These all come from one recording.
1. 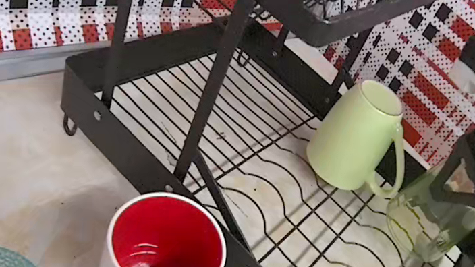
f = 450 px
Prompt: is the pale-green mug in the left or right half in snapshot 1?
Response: Right

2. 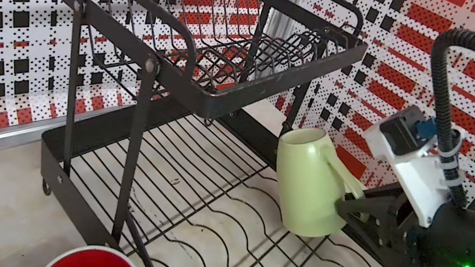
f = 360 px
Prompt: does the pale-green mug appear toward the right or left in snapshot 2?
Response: Right

